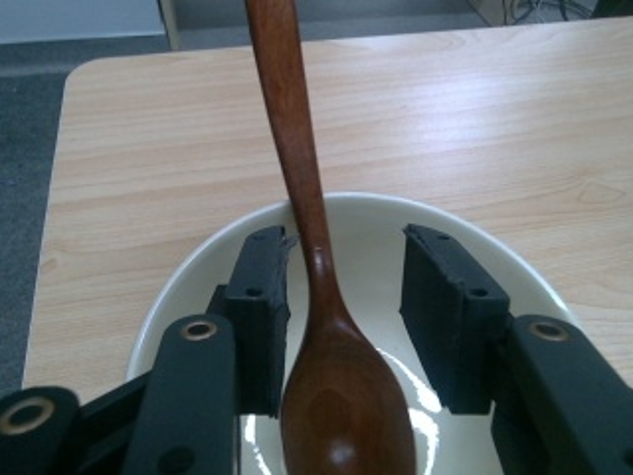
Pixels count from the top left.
**Question:** Tell me how much more distant the point at (32, 268) is than the point at (115, 198). Answer in cm. A rough figure will do. Number only.
**Answer:** 65

**Question:** Tell me how much more distant the point at (580, 165) is than the spoon at (317, 295). Answer in cm. A rough figure will do. Number only.
**Answer:** 16

**Question:** Tell me how much more distant the point at (544, 56) is than the bowl at (177, 287). Answer in cm. A rough figure will do. Number only.
**Answer:** 22

**Question:** Tell me how much more distant the point at (535, 58) is than the point at (119, 246). Answer in cm. A rough figure will do. Number only.
**Answer:** 13

**Question:** Compute the depth of the point at (305, 171) in camera coordinates. Answer in cm. A rough figure will do. Number only.
**Answer:** 12

**Question:** distance the bowl at (177, 287) and the spoon at (317, 295)
Answer in cm. A rough figure will do. Number only.
**Answer:** 4

